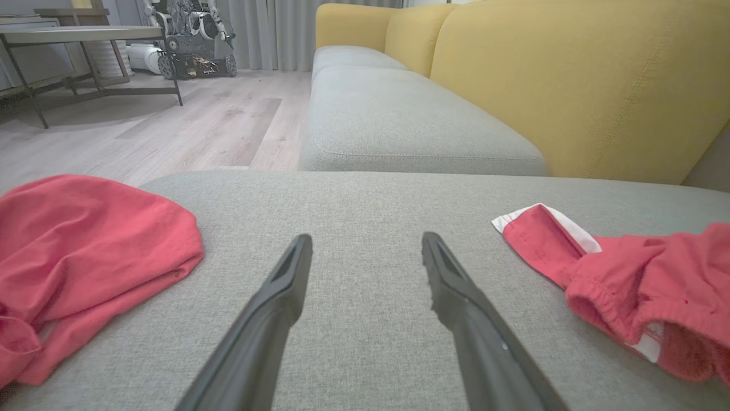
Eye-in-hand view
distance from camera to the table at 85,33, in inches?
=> 51.4 in
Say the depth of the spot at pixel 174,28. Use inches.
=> 103.4 in
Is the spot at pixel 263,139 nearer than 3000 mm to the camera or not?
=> yes
